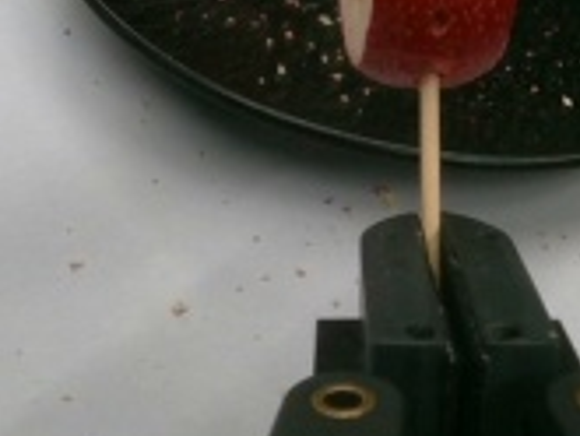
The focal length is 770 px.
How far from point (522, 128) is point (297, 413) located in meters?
0.126

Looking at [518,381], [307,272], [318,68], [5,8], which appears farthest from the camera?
[5,8]

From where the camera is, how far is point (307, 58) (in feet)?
0.631

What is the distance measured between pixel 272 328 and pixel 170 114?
66 mm

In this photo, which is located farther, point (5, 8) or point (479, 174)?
point (5, 8)

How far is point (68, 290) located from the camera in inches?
6.25

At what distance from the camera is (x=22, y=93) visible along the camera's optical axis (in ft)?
0.636

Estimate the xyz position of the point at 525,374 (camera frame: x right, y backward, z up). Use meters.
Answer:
(0.023, -0.074, -0.016)

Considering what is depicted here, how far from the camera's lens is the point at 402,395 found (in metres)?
0.071

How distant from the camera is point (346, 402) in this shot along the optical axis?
0.072 meters

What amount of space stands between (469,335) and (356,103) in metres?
0.106

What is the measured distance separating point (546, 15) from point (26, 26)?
0.147 m

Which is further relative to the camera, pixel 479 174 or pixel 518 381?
pixel 479 174

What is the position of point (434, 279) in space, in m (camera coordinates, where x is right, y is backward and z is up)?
(0.017, -0.090, -0.007)

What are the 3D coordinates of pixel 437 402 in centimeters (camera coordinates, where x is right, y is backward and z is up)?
(1.5, -7.8, -1.9)

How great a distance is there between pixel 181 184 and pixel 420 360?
0.368 feet

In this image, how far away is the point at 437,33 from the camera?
0.269 feet

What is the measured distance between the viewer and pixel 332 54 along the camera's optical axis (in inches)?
7.70

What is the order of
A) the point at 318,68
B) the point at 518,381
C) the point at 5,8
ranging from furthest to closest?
the point at 5,8 → the point at 318,68 → the point at 518,381

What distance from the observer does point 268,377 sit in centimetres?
15.0

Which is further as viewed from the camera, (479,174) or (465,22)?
(479,174)

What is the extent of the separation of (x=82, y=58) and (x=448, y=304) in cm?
14.4

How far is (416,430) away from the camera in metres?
0.077
